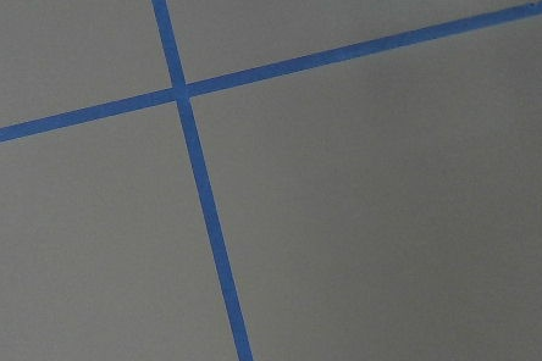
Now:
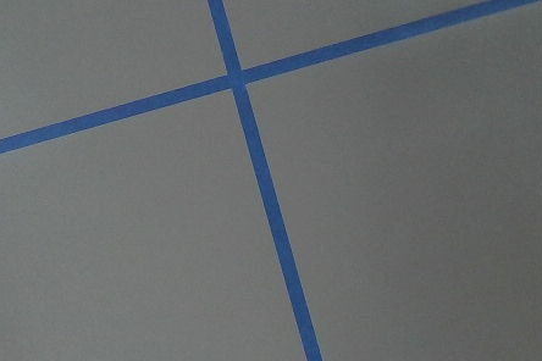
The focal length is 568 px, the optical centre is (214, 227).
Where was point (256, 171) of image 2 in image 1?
[197, 181]
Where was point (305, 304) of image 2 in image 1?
[239, 310]
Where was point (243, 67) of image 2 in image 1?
[187, 81]
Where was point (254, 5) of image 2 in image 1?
[199, 21]
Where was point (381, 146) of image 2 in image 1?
[315, 163]
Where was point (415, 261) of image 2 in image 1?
[343, 272]
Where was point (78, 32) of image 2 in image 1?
[26, 38]
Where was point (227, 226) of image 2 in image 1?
[167, 233]
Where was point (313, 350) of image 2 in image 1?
[245, 354]
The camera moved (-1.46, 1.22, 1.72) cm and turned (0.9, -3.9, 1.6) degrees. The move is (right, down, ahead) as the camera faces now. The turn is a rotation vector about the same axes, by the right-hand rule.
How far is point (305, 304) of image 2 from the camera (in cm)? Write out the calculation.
Match in image 1: (239, 310)
Lens distortion: small
Corrected for the turn = (239, 310) rotated by (-0.9, 3.9, -1.6) degrees = (280, 318)
Disparity in x = 280 - 305 = -25 px
Pixels from centre = 280 - 214 = 66 px
Depth = (focal length · move right - pixels from centre · move ahead) / disparity = (568 · (-1.46) - 66 · 1.72) / (-25) = (-829.28 - 113.52) / (-25) = -942.8 / (-25) = 37.7 cm
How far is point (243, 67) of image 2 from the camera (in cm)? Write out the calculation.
Match in image 1: (187, 81)
Lens distortion: small
Corrected for the turn = (187, 81) rotated by (-0.9, 3.9, -1.6) degrees = (222, 91)
Disparity in y = 91 - 67 = 24 px
Pixels from centre = 91 - 227 = -136 px
Depth = (focal length · move down - pixels from centre · move ahead) / disparity = (568 · 1.22 - (-136) · 1.72) / 24 = (692.96 - (-233.92)) / 24 = 926.88 / 24 = 38.6 cm
